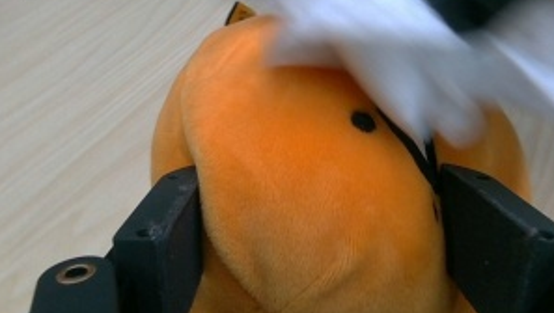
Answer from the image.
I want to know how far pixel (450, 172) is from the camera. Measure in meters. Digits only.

0.089

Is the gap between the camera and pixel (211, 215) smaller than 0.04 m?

no

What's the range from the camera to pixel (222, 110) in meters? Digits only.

0.088

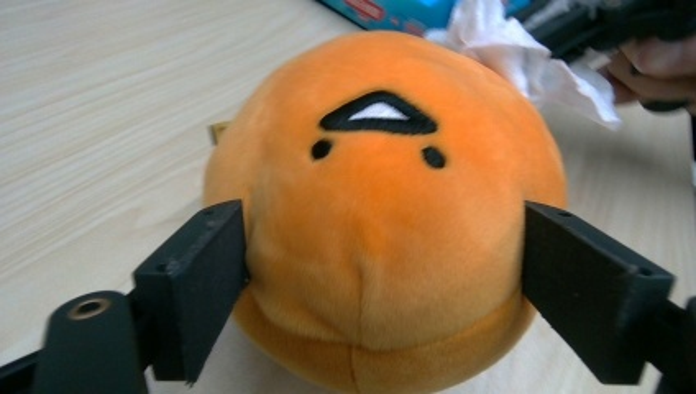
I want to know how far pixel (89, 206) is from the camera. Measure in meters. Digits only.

0.176

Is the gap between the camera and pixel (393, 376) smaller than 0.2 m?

yes

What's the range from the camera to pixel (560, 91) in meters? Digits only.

0.142

